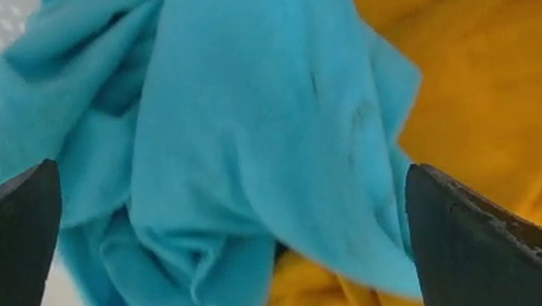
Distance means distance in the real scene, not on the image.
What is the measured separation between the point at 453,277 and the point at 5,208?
0.083 m

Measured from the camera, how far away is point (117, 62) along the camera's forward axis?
219 mm

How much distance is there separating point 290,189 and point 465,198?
89 mm

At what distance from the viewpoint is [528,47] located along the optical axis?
0.766 feet

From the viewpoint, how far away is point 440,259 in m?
0.128

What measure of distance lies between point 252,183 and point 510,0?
0.119m

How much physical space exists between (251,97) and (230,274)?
6.0 centimetres

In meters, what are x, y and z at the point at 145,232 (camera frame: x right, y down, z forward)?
(-0.042, 0.026, 0.215)

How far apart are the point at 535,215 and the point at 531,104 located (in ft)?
0.137

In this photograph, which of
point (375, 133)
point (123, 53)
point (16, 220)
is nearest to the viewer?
point (16, 220)

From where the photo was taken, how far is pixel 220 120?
206 mm

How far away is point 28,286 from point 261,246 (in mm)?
105

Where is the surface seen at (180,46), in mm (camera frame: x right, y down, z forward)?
(-30, -36, 209)

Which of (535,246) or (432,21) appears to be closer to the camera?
(535,246)

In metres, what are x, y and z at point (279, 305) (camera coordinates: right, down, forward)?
(0.003, 0.057, 0.247)

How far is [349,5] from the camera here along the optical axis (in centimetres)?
20.5

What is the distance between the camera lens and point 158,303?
0.700ft

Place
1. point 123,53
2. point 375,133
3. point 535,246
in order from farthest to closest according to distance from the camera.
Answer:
1. point 123,53
2. point 375,133
3. point 535,246

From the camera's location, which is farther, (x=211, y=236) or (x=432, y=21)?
(x=432, y=21)

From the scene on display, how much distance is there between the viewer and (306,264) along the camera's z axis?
0.235 m

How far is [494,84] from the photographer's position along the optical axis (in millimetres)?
238

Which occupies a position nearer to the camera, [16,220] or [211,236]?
[16,220]

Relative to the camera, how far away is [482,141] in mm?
241
